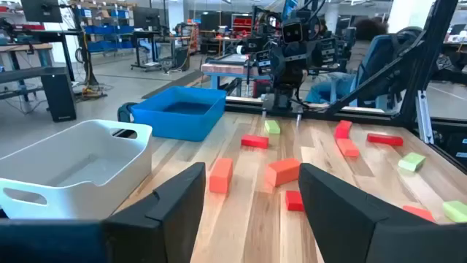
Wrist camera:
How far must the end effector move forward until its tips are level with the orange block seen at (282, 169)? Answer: 0.263 meters
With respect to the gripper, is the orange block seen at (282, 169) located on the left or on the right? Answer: right
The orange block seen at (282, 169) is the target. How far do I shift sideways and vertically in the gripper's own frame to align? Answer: 0.070 meters to the right and 0.139 meters down
